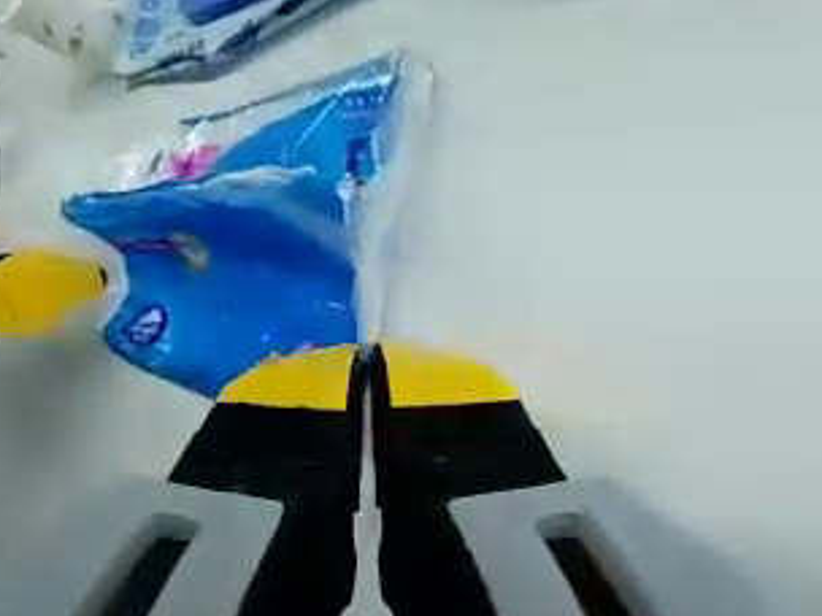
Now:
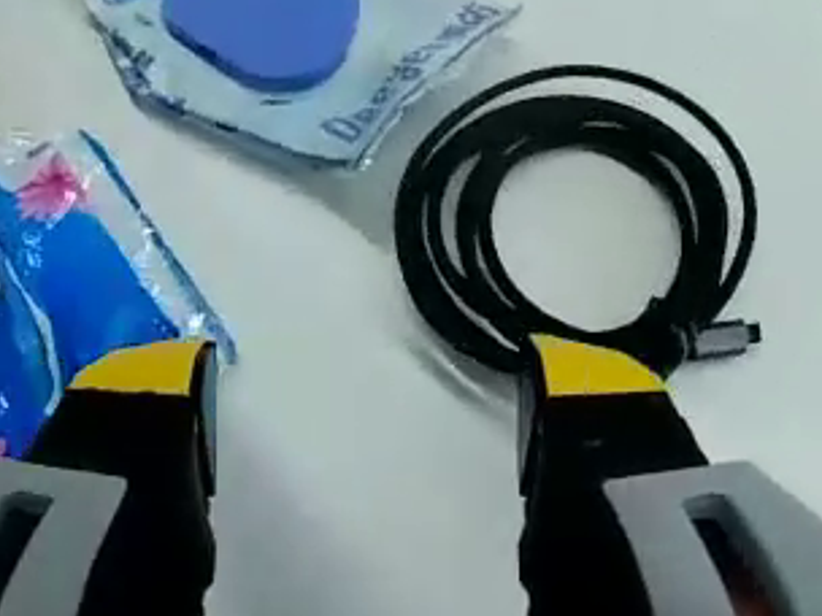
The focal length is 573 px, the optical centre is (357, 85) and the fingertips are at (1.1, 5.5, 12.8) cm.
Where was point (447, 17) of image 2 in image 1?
out of view
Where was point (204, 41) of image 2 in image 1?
out of view
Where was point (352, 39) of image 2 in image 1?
out of view
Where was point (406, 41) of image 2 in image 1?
out of view
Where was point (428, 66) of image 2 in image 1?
out of view
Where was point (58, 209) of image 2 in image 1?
[202, 171]
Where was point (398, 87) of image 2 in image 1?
out of view
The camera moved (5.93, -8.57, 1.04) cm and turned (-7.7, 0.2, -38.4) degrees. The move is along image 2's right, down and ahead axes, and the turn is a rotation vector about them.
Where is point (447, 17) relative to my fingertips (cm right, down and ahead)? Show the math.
Same point in image 1: out of view, so can't triangulate
Depth ~ 22.8 cm
Right of the camera = (x - centre x) * depth / focal length = (447 - 357) * 22.8 / 573 = 3.6 cm
Down from the camera = (y - centre y) * depth / focal length = (17 - 85) * 22.8 / 573 = -2.7 cm
From the fingertips = (right, down, depth) - fingertips = (3.6, -2.7, 22.8) - (1.1, 5.5, 12.8) = (2.5, -8.2, 10.0) cm
If I closed now, would that point be between the fingertips? no
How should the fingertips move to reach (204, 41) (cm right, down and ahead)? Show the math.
Same point in image 1: out of view, so can't triangulate
Depth ~ 24.7 cm
Right of the camera ~ -6.8 cm
Down from the camera ~ -1.9 cm
From the fingertips = (right, down, depth) - fingertips = (-6.8, -1.9, 24.7) - (1.1, 5.5, 12.8) = (-7.9, -7.4, 11.9) cm
If I closed now, would that point be between the fingertips? no
